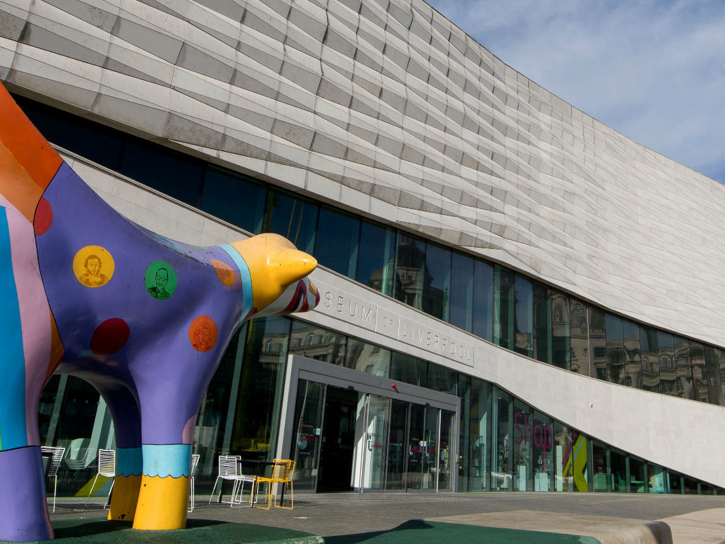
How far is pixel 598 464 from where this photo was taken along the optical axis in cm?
2894

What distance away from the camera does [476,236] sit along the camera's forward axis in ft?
77.0

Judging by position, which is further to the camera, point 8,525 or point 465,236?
point 465,236

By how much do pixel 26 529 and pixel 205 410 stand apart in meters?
11.4

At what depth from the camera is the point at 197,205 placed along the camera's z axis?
52.5 ft

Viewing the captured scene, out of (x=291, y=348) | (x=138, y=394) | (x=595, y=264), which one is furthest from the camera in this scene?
(x=595, y=264)

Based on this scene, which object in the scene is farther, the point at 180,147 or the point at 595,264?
the point at 595,264

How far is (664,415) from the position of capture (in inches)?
1262

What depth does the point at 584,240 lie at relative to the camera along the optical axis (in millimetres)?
29088

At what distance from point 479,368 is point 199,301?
19210mm

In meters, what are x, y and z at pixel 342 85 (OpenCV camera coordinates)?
(-0.53, -5.23, 18.90)

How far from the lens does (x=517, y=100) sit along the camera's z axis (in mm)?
27134

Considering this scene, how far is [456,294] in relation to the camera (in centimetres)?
2308

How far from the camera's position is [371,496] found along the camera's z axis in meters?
18.2

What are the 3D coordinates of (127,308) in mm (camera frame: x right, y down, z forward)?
(-1515, 222, 4655)

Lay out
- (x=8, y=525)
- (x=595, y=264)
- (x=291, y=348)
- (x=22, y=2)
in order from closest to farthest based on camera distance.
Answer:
(x=8, y=525), (x=22, y=2), (x=291, y=348), (x=595, y=264)

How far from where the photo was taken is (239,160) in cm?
1636

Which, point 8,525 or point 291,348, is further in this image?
point 291,348

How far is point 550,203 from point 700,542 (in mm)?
16765

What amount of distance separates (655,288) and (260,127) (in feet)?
75.5

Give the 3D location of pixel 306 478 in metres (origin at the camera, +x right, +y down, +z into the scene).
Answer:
(-1.30, 5.02, 17.46)

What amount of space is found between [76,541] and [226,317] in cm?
198

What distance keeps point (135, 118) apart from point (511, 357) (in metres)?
15.8
